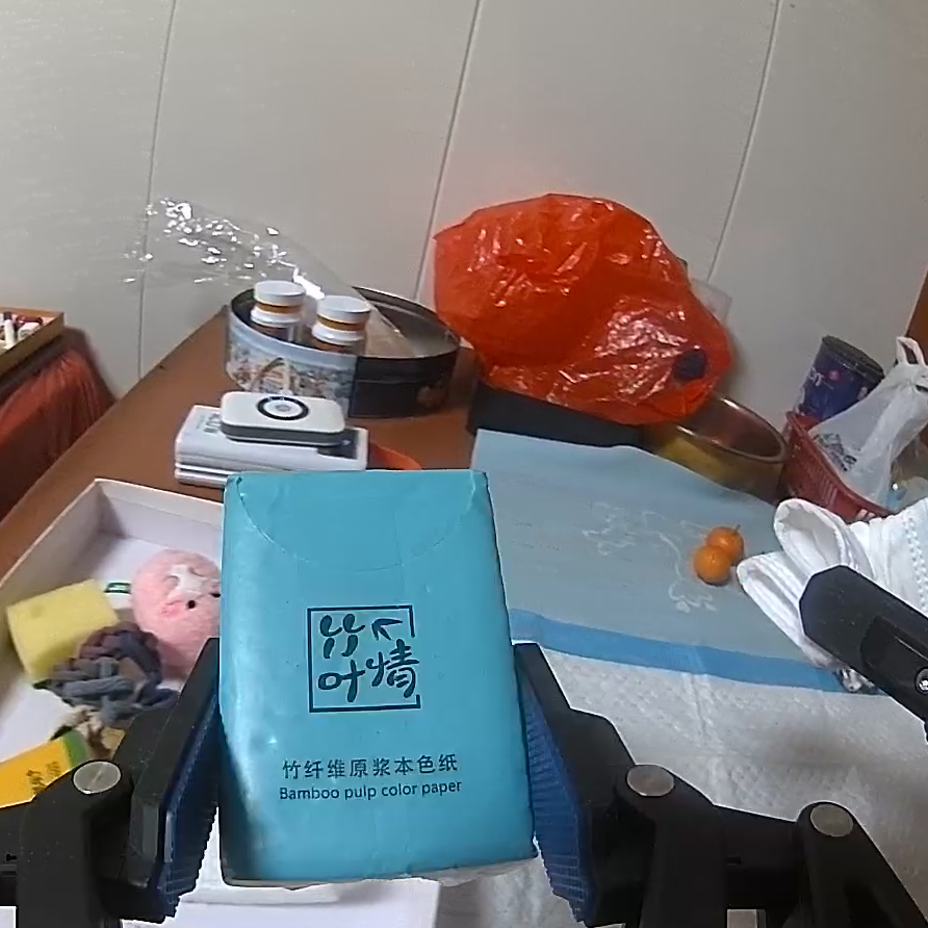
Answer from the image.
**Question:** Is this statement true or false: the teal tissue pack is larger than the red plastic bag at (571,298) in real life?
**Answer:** false

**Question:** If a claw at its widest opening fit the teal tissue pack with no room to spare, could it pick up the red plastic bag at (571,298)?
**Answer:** no

